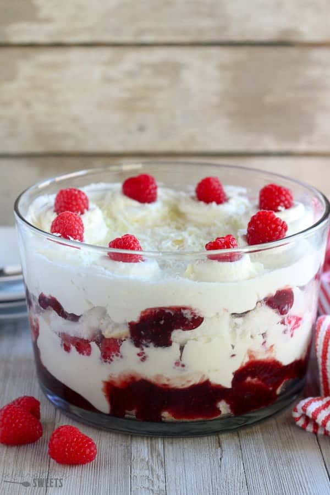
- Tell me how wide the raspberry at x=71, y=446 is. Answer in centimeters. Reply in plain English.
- 2.1 centimetres wide.
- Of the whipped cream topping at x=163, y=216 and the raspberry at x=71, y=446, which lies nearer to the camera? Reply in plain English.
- The raspberry is closer.
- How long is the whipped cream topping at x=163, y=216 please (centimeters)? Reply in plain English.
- Roughly 18.8 centimetres.
